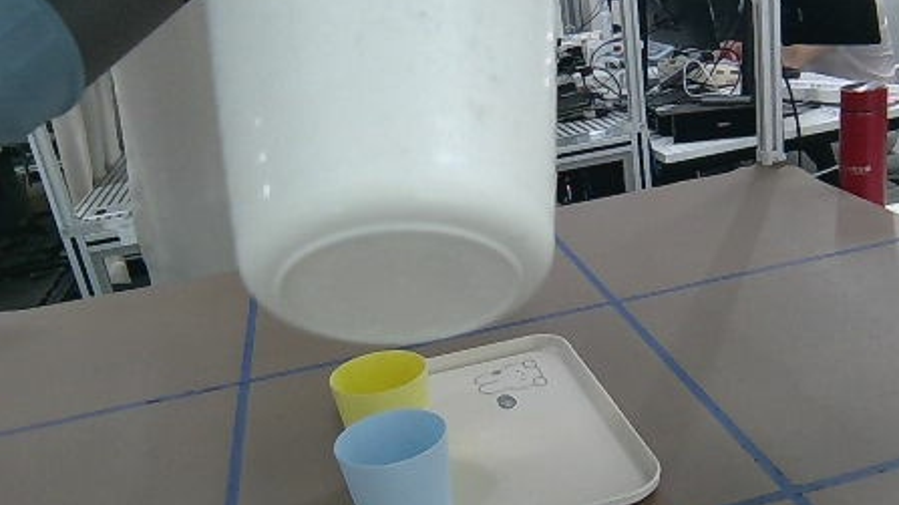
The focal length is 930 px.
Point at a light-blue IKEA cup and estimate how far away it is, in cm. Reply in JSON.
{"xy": [395, 461], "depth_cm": 66.4}
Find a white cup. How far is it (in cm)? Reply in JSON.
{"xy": [381, 9], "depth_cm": 22.9}
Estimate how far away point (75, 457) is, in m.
0.85
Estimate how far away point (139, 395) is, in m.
0.95
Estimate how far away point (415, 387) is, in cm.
70.7
